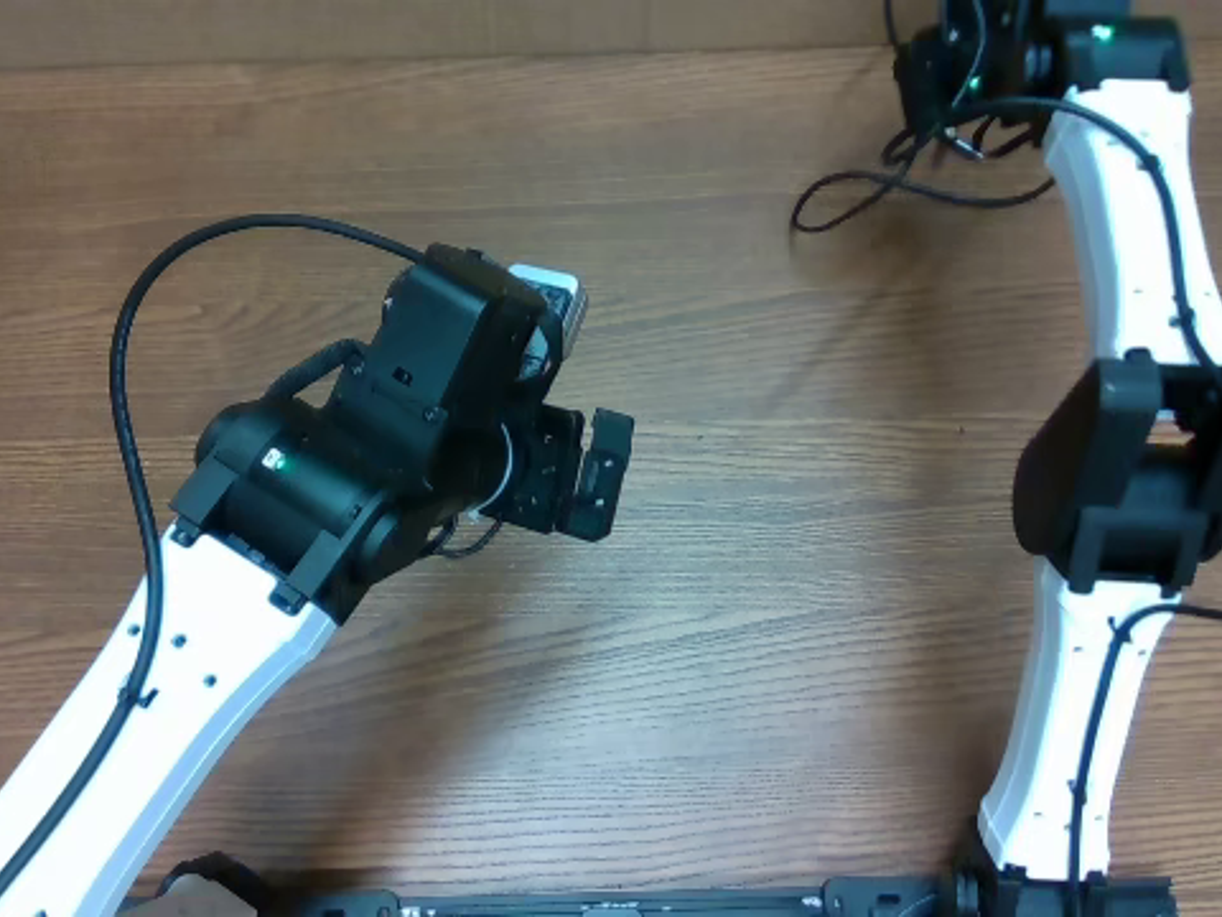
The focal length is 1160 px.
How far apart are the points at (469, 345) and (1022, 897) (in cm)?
47.4
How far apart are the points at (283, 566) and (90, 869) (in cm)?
11.8
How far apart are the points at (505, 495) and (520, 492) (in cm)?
0.9
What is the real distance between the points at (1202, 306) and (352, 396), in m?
0.411
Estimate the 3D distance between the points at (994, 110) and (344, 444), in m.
0.550
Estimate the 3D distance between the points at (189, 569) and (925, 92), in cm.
63.1
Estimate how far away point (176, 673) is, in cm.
40.6
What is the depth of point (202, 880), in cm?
66.9
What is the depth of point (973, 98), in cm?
78.0
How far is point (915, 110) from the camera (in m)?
0.815
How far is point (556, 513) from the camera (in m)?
0.583
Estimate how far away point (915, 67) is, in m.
0.805
